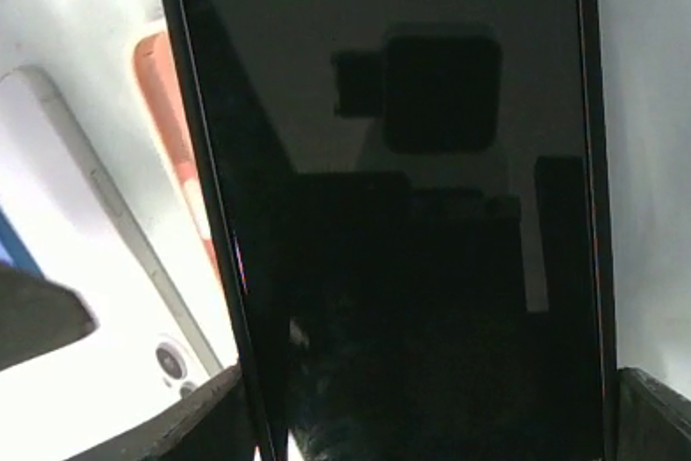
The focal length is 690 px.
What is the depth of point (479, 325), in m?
0.136
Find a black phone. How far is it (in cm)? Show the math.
Pixel: (400, 225)
Opposite edges: (217, 241), (608, 215)
Size in pixels = √((608 - 217)² + (241 - 215)²) = 392 px
True size ≈ 7.4 cm
Depth = focal length · true size / size in pixels = 690 · 7.4 / 392 = 13.0 cm
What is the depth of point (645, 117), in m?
0.137
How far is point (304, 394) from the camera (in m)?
0.139
